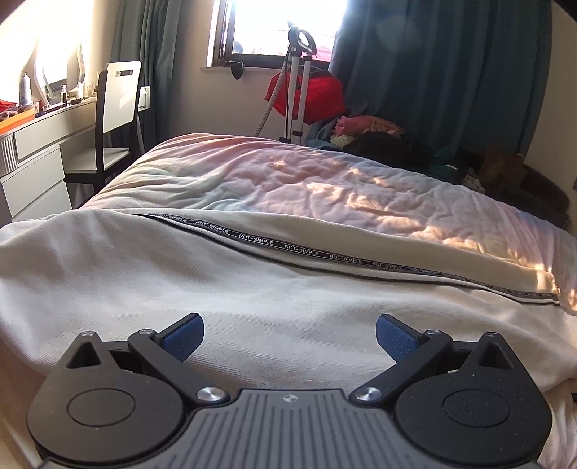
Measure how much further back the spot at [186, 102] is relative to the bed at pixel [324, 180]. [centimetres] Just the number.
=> 96.1
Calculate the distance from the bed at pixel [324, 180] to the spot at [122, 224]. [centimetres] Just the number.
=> 41.9
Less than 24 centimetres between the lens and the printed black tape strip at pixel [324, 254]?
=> no
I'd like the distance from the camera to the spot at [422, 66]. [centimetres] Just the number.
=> 118.6
